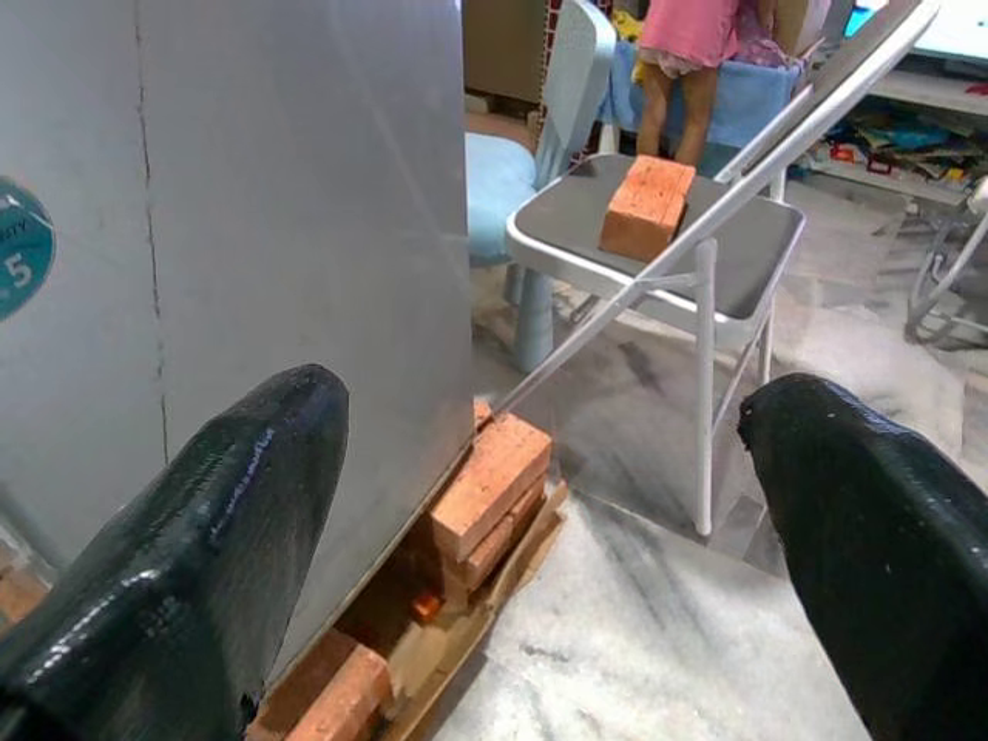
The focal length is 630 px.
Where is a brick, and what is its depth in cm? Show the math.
Pixel: (647, 206)
Endpoints: (609, 198), (681, 218)
Apparent span = √((681 − 609)² + (218 − 198)²) = 75 px
True span ≈ 10.1 cm
Depth = focal length × true span / apparent span = 630 × 10.1 / 75 = 84.8 cm
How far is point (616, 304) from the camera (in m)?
0.832
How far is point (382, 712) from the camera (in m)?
0.757
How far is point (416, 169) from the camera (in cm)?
53.9
